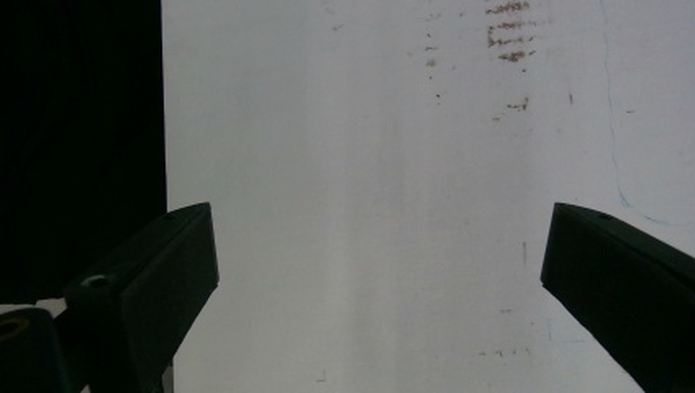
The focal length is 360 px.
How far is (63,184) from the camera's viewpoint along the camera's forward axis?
1.098ft

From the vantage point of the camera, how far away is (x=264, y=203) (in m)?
0.24

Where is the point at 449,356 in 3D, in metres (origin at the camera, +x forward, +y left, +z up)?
(0.233, -0.068, -0.105)

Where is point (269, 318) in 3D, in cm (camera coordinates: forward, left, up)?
(23.8, 5.2, -8.2)

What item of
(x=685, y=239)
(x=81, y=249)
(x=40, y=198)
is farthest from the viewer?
(x=81, y=249)

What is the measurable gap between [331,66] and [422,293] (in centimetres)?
16.4

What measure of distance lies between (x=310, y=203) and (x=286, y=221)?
2.1 cm

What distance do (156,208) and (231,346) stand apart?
0.20 meters

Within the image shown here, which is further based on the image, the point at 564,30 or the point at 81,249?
the point at 81,249

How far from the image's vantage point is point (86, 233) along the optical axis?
35.0cm

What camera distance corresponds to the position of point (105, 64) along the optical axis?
344mm

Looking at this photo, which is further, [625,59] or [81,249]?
[81,249]

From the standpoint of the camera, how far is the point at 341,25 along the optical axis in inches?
9.56

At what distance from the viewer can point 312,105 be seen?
0.24m

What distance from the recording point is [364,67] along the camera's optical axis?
241mm

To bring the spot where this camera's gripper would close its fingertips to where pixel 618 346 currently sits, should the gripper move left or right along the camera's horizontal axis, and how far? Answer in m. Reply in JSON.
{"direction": "right", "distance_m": 0.047}

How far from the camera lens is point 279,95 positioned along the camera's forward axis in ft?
0.80

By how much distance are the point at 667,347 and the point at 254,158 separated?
22.2 centimetres

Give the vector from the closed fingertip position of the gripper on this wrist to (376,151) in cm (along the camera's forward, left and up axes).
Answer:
(12.7, -1.1, 3.6)

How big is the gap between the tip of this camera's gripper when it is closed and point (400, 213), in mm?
128

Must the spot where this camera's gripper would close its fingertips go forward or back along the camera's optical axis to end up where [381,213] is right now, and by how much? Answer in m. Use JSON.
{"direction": "forward", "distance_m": 0.125}

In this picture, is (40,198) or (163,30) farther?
(40,198)

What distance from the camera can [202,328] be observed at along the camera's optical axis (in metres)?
0.24

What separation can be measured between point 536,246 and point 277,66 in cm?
21.1

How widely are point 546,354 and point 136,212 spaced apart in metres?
0.38

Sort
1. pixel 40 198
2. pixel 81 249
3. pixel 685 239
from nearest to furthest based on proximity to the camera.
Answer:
1. pixel 685 239
2. pixel 40 198
3. pixel 81 249

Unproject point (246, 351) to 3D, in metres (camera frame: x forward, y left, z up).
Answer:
(0.238, 0.067, -0.104)
